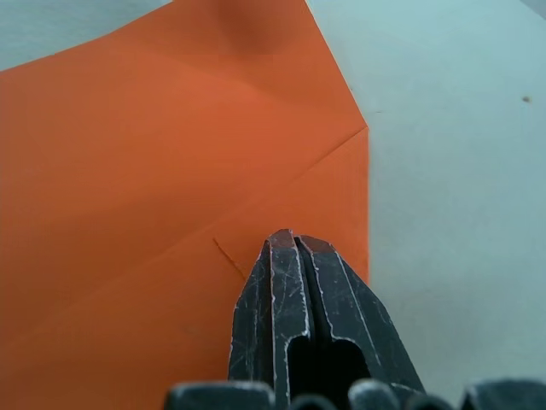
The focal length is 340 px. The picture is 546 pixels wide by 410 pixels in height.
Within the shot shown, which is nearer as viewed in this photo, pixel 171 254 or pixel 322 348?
pixel 322 348

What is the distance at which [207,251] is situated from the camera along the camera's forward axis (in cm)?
10.4

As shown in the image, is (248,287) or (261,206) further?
(261,206)

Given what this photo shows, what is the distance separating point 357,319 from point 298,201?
0.06m

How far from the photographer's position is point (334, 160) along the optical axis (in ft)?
0.41

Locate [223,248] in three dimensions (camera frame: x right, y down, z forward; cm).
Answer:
(-1.6, 1.5, 10.5)

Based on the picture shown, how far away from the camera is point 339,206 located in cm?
11.8

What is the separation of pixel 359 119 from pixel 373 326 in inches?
3.77

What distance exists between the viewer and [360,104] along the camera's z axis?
0.15 m

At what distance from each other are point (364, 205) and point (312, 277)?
0.06 meters

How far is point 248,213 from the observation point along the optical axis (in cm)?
11.2

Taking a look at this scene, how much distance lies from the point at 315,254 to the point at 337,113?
0.08 metres

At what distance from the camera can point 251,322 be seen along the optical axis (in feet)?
0.20

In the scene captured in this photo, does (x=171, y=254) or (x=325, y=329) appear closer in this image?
(x=325, y=329)

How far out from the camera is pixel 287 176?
0.12m

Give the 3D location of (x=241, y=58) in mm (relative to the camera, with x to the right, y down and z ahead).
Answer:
(-13, -62, 143)

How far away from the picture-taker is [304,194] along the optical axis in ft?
0.39

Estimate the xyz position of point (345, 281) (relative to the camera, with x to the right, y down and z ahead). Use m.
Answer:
(0.015, 0.016, 0.069)

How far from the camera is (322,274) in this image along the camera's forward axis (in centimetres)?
6.9

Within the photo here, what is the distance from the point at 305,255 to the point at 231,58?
103 mm

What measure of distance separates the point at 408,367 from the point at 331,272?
22 mm
